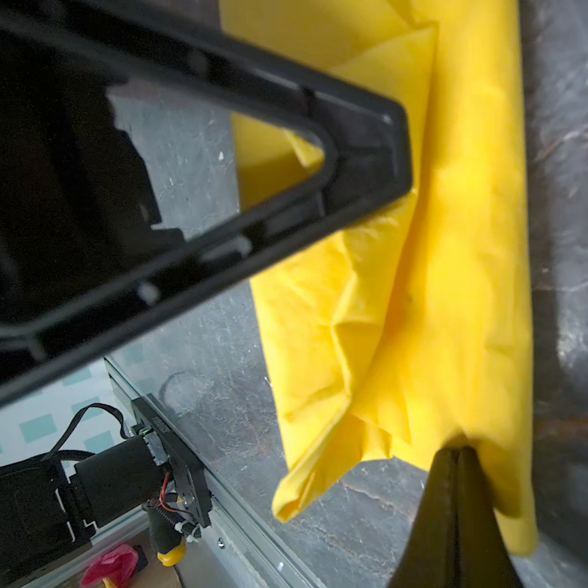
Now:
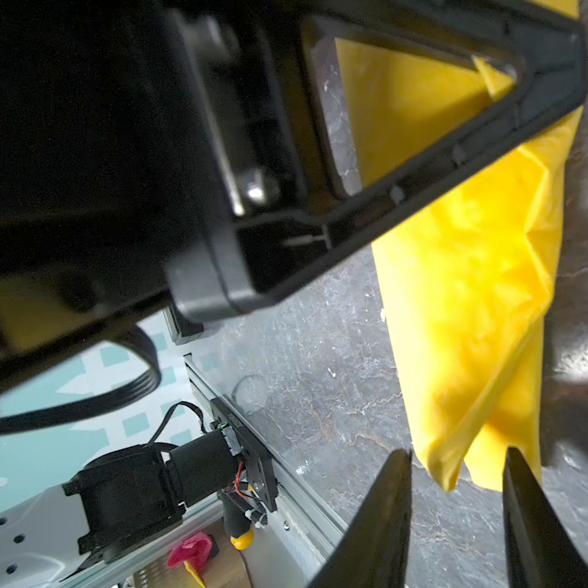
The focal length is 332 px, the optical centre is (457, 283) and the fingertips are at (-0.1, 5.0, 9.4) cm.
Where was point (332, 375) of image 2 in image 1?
[269, 385]
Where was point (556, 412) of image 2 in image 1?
[540, 453]
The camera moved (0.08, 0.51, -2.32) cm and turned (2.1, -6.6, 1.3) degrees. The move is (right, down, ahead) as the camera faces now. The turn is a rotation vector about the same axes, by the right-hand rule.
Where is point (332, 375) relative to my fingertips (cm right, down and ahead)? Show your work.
Match in image 1: (269, 385)
Lens distortion: small
Without the rotation = (269, 385) rotated by (-2.1, 6.6, -1.3) degrees = (317, 396)
Disparity in y = 396 − 375 = 21 px
Pixels from centre = 396 − 283 = 113 px
Depth = (focal length × move down − pixels from centre × move ahead) / disparity = (332 × 0.51 − 113 × (-2.32)) / 21 = (169.32 − (-262.16)) / 21 = 431.48 / 21 = 20.5 cm
Right of the camera ≈ -7.7 cm
Down from the camera ≈ 5.3 cm
From the fingertips = (right, down, depth) − fingertips = (-7.7, 5.3, 20.5) − (-0.1, 5.0, 9.4) = (-7.6, 0.3, 11.1) cm
Between the fingers? no
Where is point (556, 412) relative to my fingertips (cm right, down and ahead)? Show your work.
Match in image 1: (540, 453)
Lens distortion: small
Without the rotation = (540, 453) rotated by (-2.1, 6.6, -1.3) degrees = (588, 473)
Disparity in y = 473 − 412 = 61 px
Pixels from centre = 473 − 283 = 190 px
Depth = (focal length × move down − pixels from centre × move ahead) / disparity = (332 × 0.51 − 190 × (-2.32)) / 61 = (169.32 − (-440.8)) / 61 = 610.12 / 61 = 10.0 cm
Right of the camera ≈ 3.0 cm
Down from the camera ≈ 3.7 cm
From the fingertips = (right, down, depth) − fingertips = (3.0, 3.7, 10.0) − (-0.1, 5.0, 9.4) = (3.1, -1.3, 0.6) cm
Between the fingers? maybe
